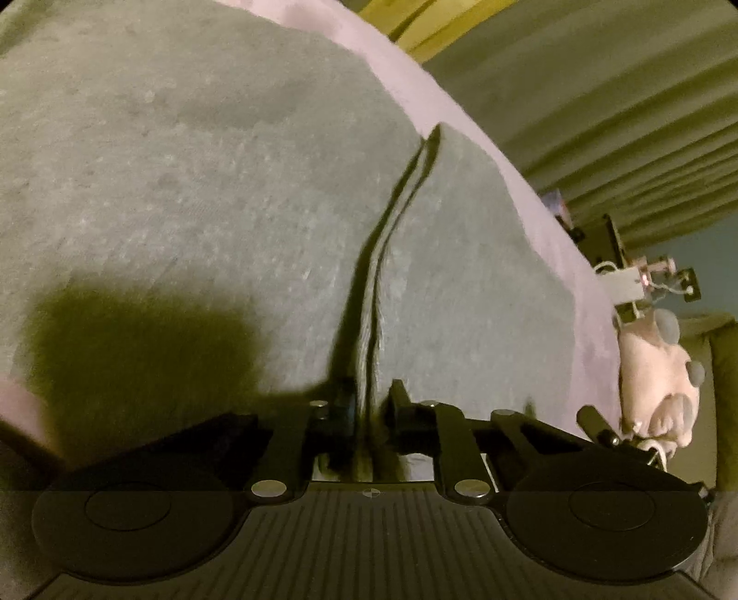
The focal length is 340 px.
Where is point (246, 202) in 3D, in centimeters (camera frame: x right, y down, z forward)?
(-5.5, -4.5, 14.0)

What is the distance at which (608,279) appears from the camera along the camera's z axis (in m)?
1.165

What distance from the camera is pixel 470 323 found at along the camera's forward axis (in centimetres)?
21.6

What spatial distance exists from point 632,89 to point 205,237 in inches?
53.22

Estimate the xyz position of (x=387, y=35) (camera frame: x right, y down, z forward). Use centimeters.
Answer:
(3.8, -77.9, 78.4)

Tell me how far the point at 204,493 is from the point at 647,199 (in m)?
1.752

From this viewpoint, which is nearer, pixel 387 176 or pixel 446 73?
pixel 387 176

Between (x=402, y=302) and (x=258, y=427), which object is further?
(x=402, y=302)

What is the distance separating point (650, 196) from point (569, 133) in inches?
21.84

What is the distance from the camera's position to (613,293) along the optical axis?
1.139 meters

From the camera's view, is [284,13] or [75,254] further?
[284,13]

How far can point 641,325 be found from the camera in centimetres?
65.1

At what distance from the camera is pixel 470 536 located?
4.9 cm

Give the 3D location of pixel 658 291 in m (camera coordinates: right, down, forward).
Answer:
(1.346, -0.072, 1.246)

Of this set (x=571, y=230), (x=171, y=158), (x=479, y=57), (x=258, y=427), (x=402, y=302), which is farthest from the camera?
(x=571, y=230)

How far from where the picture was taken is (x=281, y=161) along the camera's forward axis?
15.5cm

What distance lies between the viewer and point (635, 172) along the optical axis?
1.058m

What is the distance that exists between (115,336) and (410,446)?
0.107 metres

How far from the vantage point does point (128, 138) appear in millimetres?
99

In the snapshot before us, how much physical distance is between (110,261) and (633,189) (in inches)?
65.57

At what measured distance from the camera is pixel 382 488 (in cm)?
6.3

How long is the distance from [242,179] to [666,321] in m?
0.859

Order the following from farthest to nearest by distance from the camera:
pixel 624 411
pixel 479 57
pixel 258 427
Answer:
pixel 479 57
pixel 624 411
pixel 258 427
